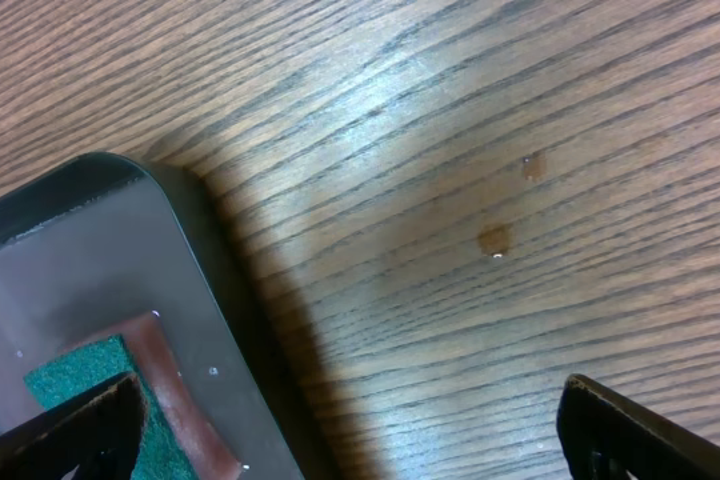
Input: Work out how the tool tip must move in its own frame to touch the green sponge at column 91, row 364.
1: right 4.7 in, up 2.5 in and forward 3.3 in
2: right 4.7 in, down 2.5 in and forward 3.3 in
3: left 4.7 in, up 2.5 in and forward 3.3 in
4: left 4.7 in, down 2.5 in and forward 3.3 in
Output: 4: left 4.7 in, down 2.5 in and forward 3.3 in
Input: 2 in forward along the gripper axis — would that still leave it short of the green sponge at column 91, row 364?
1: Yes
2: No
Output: 1: Yes
